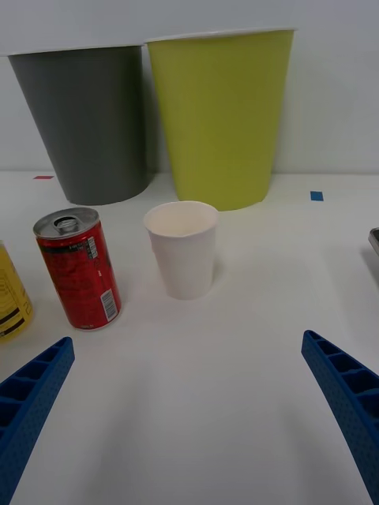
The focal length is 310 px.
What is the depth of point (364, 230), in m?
0.405
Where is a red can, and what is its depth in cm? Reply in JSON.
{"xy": [79, 267], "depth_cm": 24.7}
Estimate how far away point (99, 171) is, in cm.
49.8
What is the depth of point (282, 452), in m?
0.193
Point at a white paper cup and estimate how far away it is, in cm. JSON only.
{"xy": [184, 247], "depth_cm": 27.1}
